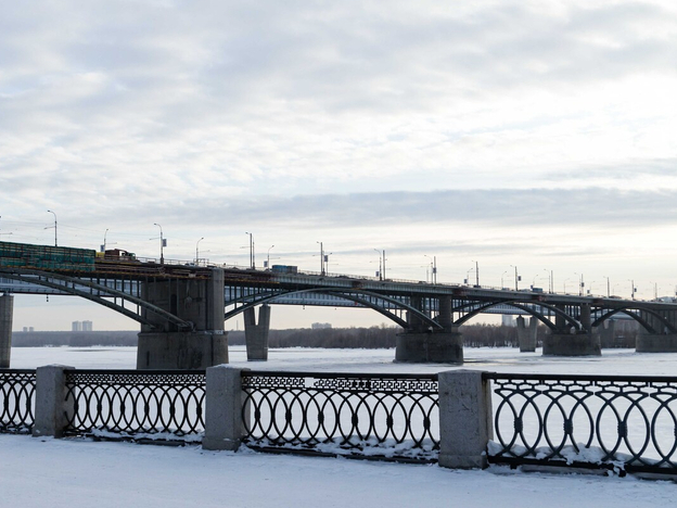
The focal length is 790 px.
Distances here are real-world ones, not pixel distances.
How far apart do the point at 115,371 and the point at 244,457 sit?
3148 mm

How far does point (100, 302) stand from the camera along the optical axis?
1956 inches

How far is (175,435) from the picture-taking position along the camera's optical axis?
39.6 ft

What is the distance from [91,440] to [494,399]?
15776 mm

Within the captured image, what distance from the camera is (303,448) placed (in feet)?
35.9

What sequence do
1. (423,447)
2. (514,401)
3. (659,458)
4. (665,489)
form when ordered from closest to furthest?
(665,489), (423,447), (659,458), (514,401)

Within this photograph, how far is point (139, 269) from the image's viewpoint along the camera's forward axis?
54303mm

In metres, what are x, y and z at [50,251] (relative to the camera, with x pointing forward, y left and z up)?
(48.43, 17.70, 0.16)

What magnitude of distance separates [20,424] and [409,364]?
65.8 meters

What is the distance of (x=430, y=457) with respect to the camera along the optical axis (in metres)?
10.3

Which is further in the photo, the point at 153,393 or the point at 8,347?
the point at 8,347

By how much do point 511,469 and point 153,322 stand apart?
5040cm

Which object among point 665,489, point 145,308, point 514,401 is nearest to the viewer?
point 665,489

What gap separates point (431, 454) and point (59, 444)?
19.3 feet

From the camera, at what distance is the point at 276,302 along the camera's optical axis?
76746 millimetres

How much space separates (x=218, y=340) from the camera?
56.0m

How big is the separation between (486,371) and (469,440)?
40.1 inches

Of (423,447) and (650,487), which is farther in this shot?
(423,447)

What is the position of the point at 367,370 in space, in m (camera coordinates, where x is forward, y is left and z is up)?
(55.66, -2.03, -8.24)

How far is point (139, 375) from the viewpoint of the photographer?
42.1 feet

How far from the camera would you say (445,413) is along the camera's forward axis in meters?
10.1

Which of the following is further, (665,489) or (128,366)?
(128,366)

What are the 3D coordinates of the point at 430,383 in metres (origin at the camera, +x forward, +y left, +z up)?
(10.79, -1.25, -1.77)
